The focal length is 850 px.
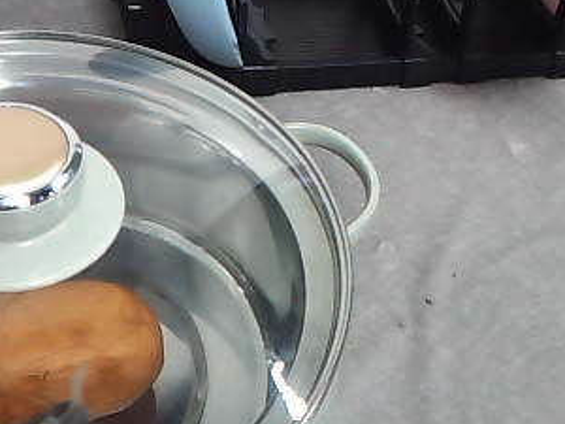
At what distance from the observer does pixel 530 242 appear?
0.546 meters

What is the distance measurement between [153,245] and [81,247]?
0.157 metres

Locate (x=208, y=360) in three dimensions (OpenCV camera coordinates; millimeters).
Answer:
(-36, 74, 438)

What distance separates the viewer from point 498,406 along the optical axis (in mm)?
466

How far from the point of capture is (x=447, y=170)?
58.1 cm

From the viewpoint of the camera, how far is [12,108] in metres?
0.304

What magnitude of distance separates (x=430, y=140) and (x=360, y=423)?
227 millimetres

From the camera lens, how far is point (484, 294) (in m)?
0.515

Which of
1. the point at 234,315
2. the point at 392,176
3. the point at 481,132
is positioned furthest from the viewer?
the point at 481,132

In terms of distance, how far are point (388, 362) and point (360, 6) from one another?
1.033 feet

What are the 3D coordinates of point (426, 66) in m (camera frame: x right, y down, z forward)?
(0.106, -0.108, 0.624)

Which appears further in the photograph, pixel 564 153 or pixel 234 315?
pixel 564 153

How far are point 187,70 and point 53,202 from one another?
0.430 feet

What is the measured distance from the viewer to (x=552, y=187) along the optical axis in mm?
582

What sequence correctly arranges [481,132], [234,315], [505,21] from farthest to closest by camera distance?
[505,21] > [481,132] > [234,315]

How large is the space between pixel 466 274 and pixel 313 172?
0.188 meters

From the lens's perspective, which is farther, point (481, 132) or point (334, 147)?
point (481, 132)

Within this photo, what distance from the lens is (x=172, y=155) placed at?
0.422 meters

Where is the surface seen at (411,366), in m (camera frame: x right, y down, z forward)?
(0.072, 0.088, 0.478)

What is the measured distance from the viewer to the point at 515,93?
0.642 metres

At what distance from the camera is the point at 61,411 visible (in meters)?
0.114

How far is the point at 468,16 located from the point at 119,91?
30.4 cm
